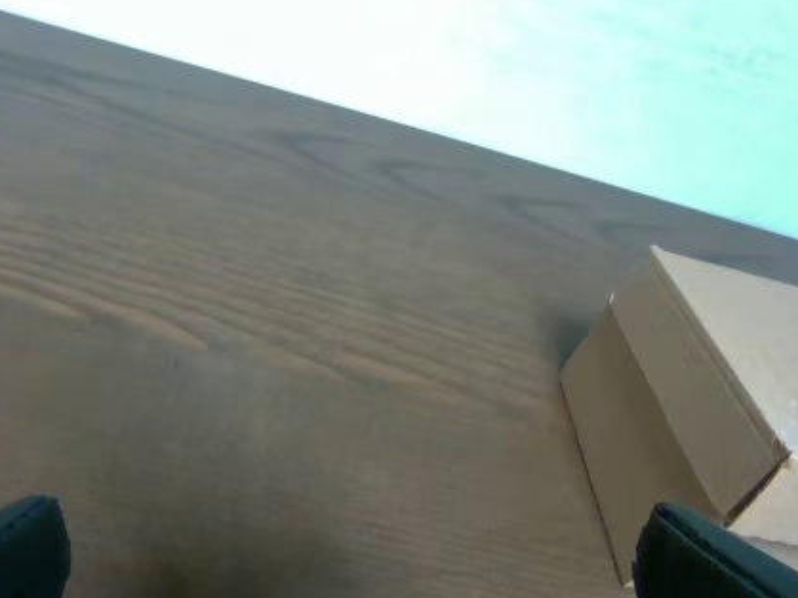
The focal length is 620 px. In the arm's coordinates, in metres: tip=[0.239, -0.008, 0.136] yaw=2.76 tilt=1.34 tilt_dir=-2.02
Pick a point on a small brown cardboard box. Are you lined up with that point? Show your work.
Small brown cardboard box: at (760, 391)
Going straight down, the gripper lands: below the image
Offset right in the image ≈ 0.174 m
Offset up in the image ≈ 0.109 m
Image right, in the arm's axes = (cos(yaw), sin(yaw)) = (cos(2.76), sin(2.76)) = (-0.928, 0.372)
Image up, in the arm's axes = (-sin(yaw), cos(yaw)) = (-0.372, -0.928)
Move = offset right × image right + offset up × image up = 0.174 × (-0.928, 0.372) + 0.109 × (-0.372, -0.928) = (-0.202, -0.036) m
Target = tip + move = (0.239, -0.008) + (-0.202, -0.036) = (0.037, -0.044) m
Length of the move = √((-0.202)² + (-0.036)²) = 0.205 m
Lined up (within 0.02 m)? 0.205 ≥ 0.02, so no
